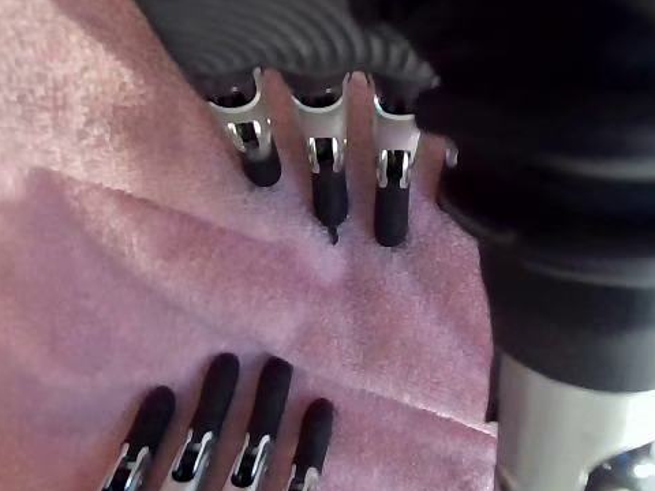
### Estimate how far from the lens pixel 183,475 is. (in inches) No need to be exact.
Depth: 6 in.

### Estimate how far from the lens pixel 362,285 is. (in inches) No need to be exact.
Depth: 6 in.

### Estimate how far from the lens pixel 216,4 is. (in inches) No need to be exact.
Depth: 3 in.

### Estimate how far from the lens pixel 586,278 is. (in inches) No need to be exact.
Depth: 2 in.

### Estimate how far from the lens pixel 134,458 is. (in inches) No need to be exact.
Depth: 6 in.

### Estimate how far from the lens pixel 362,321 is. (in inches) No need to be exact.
Depth: 6 in.

